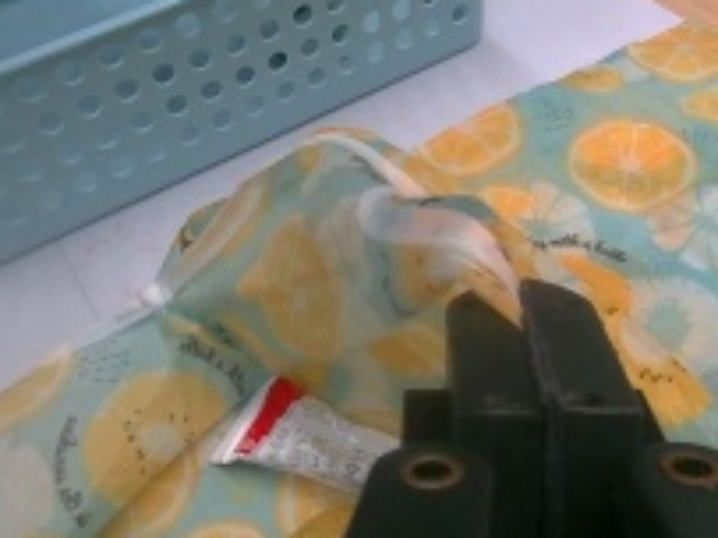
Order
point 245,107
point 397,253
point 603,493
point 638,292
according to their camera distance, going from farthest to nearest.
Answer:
point 245,107 > point 638,292 > point 397,253 > point 603,493

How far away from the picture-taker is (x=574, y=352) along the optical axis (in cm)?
9.2

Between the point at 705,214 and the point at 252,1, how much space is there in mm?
188

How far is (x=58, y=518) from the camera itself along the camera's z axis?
0.23m

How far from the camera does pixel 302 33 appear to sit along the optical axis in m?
0.32

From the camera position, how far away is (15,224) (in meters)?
0.32

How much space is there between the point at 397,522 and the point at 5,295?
29.0cm

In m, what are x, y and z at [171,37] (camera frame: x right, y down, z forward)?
(-0.066, -0.084, 0.291)

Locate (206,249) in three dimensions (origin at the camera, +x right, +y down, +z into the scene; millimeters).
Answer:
(-46, -6, 245)

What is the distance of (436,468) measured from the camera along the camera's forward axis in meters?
0.07

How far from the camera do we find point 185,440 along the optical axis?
250 mm

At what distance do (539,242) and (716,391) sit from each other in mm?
84

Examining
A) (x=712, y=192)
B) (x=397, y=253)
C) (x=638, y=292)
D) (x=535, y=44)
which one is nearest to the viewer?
(x=397, y=253)

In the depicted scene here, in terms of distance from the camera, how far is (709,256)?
27.0cm

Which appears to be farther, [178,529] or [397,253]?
[178,529]

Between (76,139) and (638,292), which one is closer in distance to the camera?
(638,292)

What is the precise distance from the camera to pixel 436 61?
0.37 metres

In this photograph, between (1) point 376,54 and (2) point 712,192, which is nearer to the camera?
(2) point 712,192

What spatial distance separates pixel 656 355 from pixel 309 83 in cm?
18.6

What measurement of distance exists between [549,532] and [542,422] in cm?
1.2

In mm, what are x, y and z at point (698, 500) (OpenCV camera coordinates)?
(30, 20, 64)

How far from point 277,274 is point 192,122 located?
0.13 m

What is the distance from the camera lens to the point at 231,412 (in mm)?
263
